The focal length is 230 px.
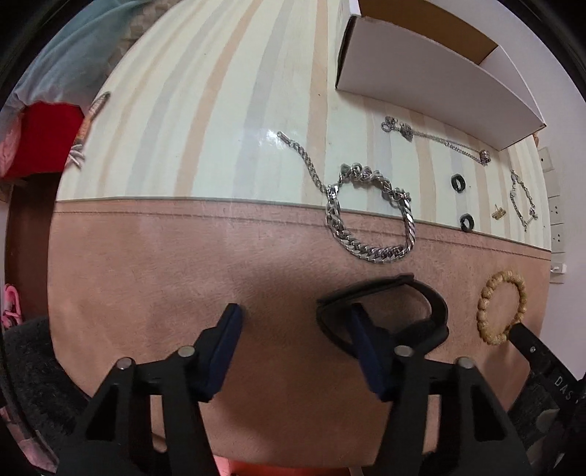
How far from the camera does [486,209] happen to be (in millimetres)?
133

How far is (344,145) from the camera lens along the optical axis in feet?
0.43

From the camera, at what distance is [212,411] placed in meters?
0.12

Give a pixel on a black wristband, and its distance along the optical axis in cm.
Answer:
(428, 311), 12.7 cm

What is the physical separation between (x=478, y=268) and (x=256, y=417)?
0.638ft

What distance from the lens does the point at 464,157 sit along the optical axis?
0.444 ft

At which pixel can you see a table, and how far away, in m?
[146,274], 0.124 m

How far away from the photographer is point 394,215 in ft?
0.43

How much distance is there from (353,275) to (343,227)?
0.094 feet

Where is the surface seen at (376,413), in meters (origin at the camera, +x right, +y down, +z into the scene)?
(0.059, 0.119, 0.122)

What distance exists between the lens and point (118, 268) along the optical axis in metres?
0.12

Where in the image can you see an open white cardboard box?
(432, 77)

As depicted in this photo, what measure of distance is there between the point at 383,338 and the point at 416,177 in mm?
109

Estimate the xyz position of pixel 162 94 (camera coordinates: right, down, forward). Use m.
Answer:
(-0.113, -0.131, 0.132)

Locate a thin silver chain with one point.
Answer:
(436,141)

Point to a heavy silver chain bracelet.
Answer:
(370,223)

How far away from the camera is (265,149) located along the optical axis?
13.0cm

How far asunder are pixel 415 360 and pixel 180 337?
5.13 inches

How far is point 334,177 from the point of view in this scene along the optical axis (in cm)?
13.0
